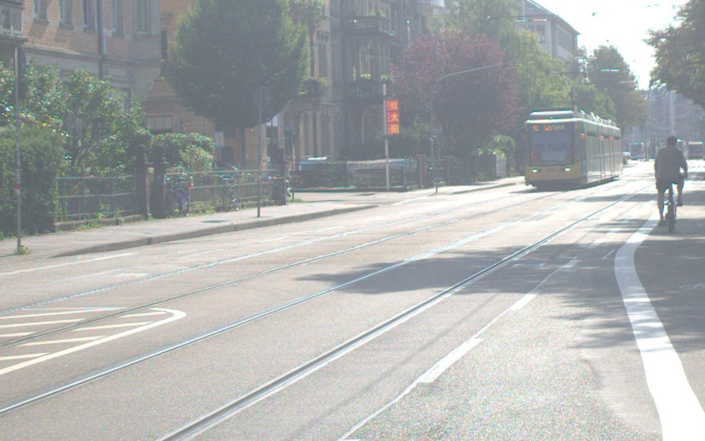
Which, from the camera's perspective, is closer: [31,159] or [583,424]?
[583,424]

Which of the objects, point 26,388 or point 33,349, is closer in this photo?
point 26,388

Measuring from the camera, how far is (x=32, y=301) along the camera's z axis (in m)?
22.4

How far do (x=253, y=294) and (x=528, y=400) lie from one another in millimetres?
10683

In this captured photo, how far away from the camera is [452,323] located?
17.7 m

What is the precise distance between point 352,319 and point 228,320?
4.07 feet

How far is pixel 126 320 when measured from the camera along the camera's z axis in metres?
19.3

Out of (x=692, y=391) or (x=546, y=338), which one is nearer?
(x=692, y=391)

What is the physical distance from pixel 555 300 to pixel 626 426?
927cm

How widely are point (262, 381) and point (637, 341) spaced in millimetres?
3234

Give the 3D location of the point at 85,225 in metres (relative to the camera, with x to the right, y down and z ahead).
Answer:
(-5.74, 0.11, 44.62)

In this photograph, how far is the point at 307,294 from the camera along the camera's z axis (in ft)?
72.7

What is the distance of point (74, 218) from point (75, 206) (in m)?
0.27

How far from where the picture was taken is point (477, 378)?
13330 millimetres

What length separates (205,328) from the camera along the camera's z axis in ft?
59.8

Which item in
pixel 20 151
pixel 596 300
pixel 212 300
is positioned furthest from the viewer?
pixel 20 151

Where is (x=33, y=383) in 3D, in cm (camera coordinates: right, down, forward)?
(-216, 110, 1406)

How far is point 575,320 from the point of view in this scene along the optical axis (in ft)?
58.1

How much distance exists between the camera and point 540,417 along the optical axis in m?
11.4

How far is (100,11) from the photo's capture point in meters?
66.9

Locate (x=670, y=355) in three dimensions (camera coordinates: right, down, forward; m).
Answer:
(2.21, 0.93, 14.46)

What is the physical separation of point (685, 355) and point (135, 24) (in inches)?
2282

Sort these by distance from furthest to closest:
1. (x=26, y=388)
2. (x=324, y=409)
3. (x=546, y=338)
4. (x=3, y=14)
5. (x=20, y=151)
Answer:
(x=3, y=14), (x=20, y=151), (x=546, y=338), (x=26, y=388), (x=324, y=409)
